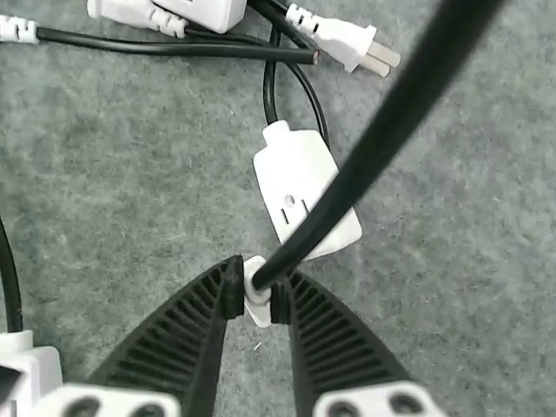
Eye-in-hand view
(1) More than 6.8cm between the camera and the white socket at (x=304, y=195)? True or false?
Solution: true
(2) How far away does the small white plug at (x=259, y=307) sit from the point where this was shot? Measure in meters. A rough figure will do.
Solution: It's about 0.13m away.
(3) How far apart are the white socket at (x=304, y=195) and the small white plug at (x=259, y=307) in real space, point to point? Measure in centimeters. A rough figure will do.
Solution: About 5cm.
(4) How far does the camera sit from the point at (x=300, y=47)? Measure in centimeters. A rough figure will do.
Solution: It's roughly 18cm from the lens.
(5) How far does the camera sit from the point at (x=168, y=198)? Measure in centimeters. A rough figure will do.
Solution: It's 18cm away.
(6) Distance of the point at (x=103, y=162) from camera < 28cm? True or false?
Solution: true
